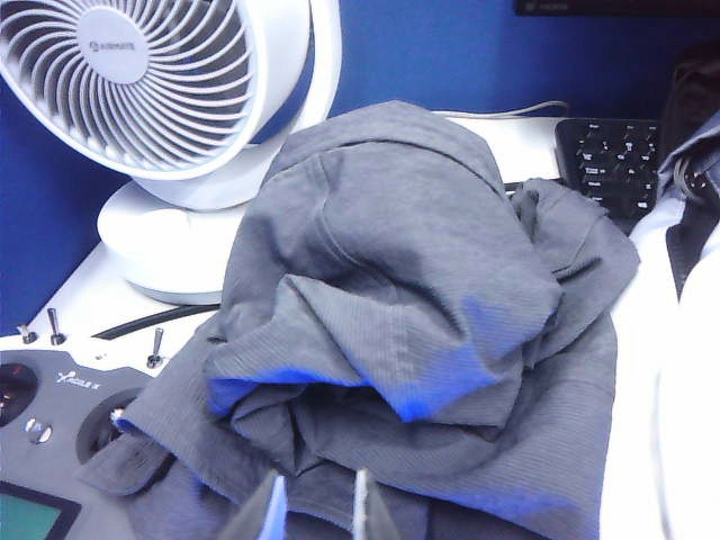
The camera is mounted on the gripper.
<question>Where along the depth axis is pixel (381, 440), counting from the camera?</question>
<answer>22.2 centimeters</answer>
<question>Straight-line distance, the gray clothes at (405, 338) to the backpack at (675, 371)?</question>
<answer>11.3 centimeters</answer>
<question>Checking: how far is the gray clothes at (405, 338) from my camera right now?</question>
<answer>19.5 centimeters</answer>
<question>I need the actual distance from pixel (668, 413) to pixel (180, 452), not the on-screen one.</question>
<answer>19.3 centimeters</answer>
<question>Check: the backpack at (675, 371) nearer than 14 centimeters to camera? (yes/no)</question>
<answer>no</answer>
